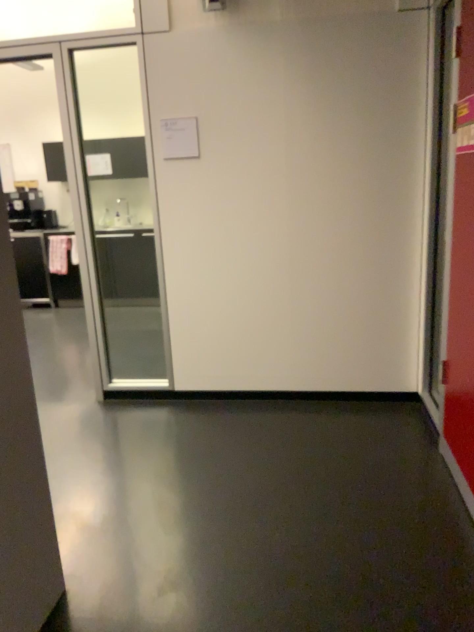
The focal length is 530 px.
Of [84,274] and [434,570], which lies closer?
[434,570]

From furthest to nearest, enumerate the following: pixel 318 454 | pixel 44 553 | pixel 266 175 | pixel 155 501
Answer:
1. pixel 266 175
2. pixel 318 454
3. pixel 155 501
4. pixel 44 553

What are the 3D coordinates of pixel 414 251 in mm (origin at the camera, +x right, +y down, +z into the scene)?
(1000, -320, 2971)

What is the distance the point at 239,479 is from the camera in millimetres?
2459

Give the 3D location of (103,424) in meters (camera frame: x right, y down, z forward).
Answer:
(-0.77, 0.67, 3.10)

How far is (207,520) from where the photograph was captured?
2.16 metres

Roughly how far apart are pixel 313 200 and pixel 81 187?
1.37 m

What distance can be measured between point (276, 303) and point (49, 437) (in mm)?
1506

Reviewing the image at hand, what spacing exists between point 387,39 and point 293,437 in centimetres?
213

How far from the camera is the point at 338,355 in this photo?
3195mm

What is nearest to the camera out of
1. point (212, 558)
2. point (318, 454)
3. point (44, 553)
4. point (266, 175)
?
point (44, 553)

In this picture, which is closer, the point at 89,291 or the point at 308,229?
the point at 308,229

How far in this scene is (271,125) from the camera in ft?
9.57

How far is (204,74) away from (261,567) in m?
2.43

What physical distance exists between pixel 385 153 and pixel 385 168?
0.25 feet

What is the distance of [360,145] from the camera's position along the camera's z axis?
2879mm

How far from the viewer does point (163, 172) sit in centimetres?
306

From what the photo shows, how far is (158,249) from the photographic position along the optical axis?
3.15 meters

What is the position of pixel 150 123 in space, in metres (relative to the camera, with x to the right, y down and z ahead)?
(-0.48, -1.05, 3.00)

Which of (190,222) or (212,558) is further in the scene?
(190,222)

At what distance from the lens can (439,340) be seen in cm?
288

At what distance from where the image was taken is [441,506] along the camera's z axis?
219 centimetres

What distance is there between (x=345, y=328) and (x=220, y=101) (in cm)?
147
